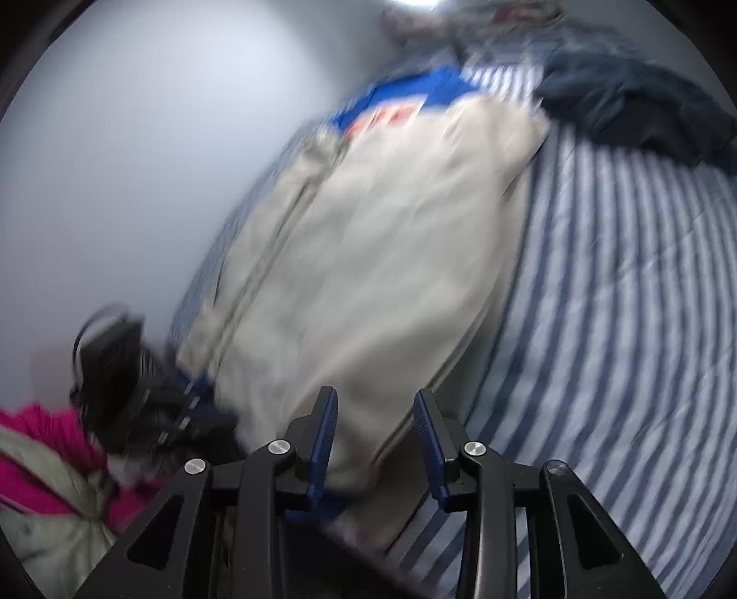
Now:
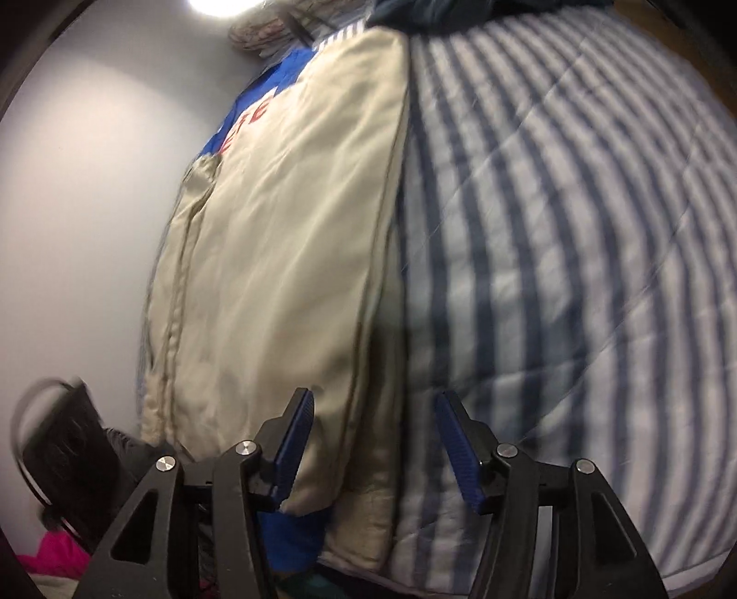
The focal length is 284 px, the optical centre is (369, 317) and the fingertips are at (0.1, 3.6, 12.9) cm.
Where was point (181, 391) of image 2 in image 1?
[242, 342]
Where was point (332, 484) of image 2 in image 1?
[369, 476]
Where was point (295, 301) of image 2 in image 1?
[400, 333]
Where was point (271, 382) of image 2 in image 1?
[351, 384]
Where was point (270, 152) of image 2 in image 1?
[406, 173]
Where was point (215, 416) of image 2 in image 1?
[280, 387]
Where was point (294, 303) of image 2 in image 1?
[398, 335]
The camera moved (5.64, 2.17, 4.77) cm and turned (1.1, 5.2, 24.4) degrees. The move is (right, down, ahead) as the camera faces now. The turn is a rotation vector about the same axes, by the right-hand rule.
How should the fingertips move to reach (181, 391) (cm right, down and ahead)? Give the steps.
Match in image 1: (242, 342)
Lens distortion: too large to triangulate
Depth ~ 26.2 cm
Right of the camera ~ -21.4 cm
Down from the camera ~ 8.3 cm
From the fingertips = (right, down, depth) - fingertips = (-21.4, 8.3, 26.2) - (0.1, 3.6, 12.9) = (-21.5, 4.7, 13.3) cm
Between the fingers? no
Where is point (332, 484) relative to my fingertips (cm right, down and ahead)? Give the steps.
Match in image 1: (369, 476)
Lens distortion: too large to triangulate
Depth ~ 12.6 cm
Right of the camera ~ -1.9 cm
Down from the camera ~ 8.5 cm
From the fingertips = (right, down, depth) - fingertips = (-1.9, 8.5, 12.6) - (0.1, 3.6, 12.9) = (-2.0, 4.9, -0.3) cm
Between the fingers? no
